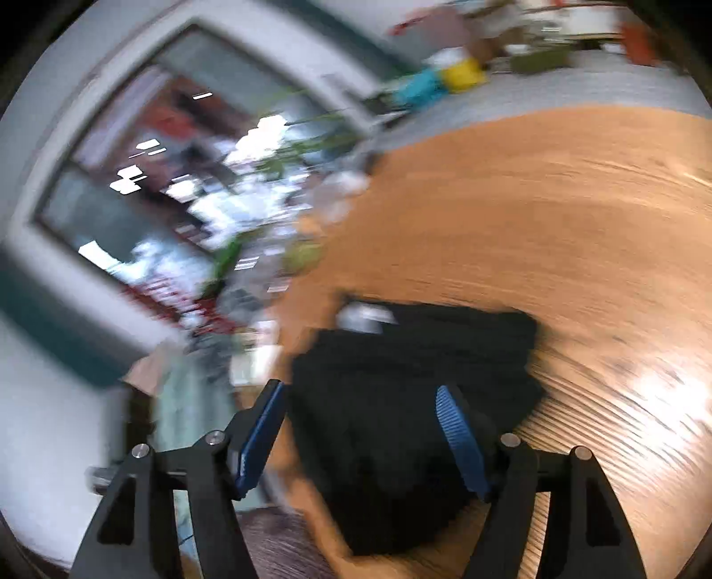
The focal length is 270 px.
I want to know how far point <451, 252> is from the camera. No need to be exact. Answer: about 25cm
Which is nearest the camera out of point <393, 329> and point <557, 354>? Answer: point <557, 354>
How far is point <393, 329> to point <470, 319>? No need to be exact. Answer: about 8cm
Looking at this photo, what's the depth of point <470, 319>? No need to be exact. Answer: about 21cm
